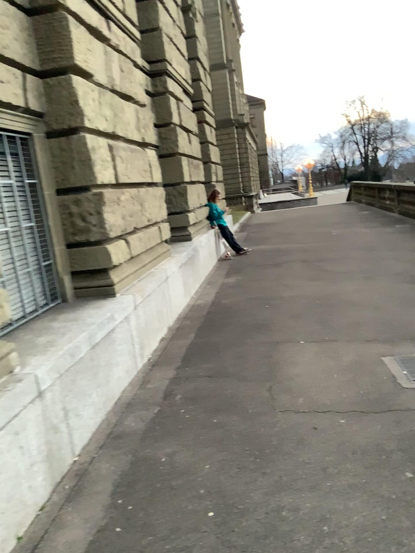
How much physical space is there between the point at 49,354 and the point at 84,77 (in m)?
2.63

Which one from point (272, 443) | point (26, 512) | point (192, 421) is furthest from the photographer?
point (192, 421)

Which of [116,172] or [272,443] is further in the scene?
[116,172]

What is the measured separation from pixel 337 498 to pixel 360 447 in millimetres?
511

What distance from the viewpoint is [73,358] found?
10.2 feet

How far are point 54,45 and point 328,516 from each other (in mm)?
4036

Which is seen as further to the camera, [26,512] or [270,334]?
[270,334]

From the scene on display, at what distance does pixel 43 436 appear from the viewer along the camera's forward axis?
2.68 m

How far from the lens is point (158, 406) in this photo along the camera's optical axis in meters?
3.60

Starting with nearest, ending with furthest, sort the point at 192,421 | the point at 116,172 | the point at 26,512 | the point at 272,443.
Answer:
the point at 26,512, the point at 272,443, the point at 192,421, the point at 116,172

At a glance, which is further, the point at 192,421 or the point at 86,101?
the point at 86,101

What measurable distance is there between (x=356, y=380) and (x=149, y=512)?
6.69 ft

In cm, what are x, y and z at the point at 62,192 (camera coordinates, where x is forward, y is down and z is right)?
(416, -71, -130)

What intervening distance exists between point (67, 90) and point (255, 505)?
3558mm

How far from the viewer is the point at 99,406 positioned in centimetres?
353

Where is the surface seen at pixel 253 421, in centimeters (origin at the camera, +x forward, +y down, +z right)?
(327, 107, 33)

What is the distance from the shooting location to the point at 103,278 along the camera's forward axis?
4.44 meters

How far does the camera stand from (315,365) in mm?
4098

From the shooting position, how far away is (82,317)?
3.74m

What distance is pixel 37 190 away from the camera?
4.09 metres

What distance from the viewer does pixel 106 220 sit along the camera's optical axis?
4422 mm

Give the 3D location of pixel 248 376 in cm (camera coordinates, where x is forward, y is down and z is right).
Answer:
(400, 92, 37)

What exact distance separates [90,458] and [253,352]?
2.00m
